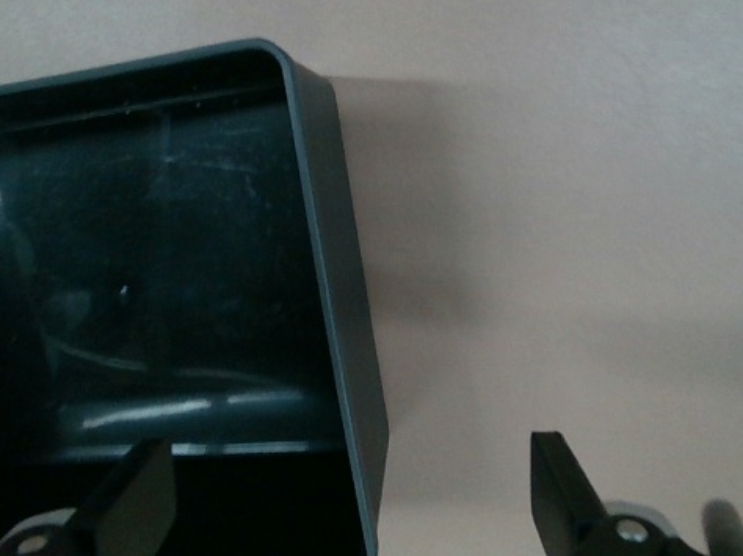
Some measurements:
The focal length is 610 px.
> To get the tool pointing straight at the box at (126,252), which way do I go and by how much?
143 mm to the left / 20 mm up
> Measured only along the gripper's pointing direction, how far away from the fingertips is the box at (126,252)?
195 mm
